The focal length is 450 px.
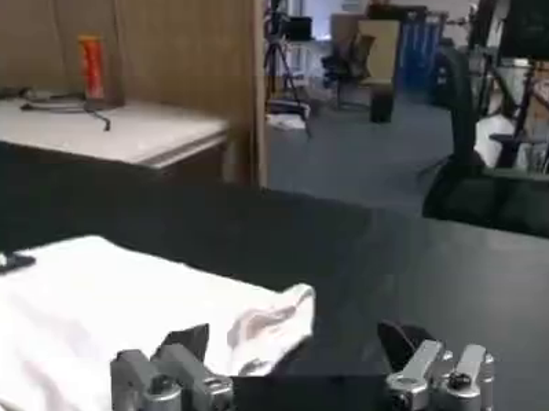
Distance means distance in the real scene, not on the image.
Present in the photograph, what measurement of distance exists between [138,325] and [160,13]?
4.913 feet

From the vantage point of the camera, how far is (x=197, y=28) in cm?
161.7

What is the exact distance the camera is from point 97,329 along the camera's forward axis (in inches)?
14.80

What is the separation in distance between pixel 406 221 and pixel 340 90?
6393 millimetres

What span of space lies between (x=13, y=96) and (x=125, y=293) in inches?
62.26

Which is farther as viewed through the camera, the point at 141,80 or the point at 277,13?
the point at 277,13

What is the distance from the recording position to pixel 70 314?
1.277ft

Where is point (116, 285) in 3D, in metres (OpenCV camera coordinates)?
(-0.161, 0.081, 0.453)

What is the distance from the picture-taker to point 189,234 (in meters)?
0.615

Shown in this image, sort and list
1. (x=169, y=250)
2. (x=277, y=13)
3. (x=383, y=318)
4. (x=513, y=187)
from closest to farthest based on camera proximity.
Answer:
(x=383, y=318) → (x=169, y=250) → (x=513, y=187) → (x=277, y=13)

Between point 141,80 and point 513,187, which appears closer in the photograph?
point 513,187

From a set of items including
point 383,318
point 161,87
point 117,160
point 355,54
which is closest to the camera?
point 383,318

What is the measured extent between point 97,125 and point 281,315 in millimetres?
1031

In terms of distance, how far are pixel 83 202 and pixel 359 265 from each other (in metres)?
0.448

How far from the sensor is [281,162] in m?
3.821

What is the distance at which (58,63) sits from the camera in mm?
2057

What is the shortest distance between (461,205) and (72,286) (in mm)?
1479

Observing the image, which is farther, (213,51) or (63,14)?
(63,14)

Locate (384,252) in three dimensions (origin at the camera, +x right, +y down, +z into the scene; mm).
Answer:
(143, 61, 581)

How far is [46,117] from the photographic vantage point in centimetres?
135.9

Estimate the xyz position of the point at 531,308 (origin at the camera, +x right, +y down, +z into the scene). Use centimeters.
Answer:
(27.3, 10.9, 46.8)

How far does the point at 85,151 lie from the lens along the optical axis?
1.004m

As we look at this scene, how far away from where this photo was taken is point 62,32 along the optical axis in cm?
199.0
